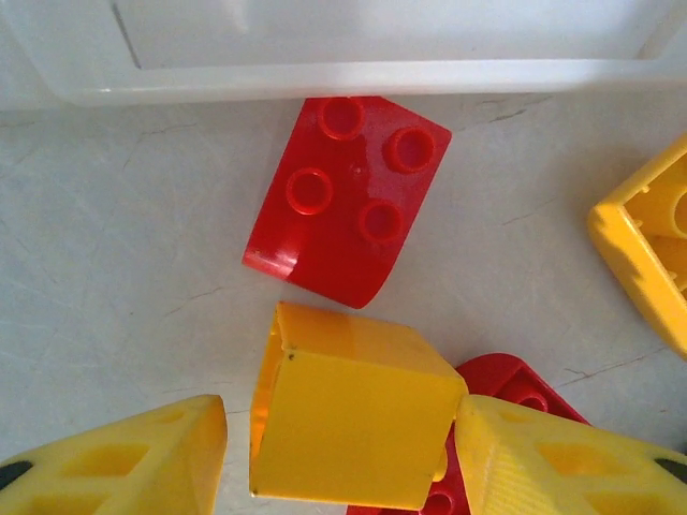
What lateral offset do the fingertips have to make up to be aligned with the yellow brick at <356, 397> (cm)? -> Right 0.3 centimetres
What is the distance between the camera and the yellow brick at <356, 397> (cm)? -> ~8.1 centimetres
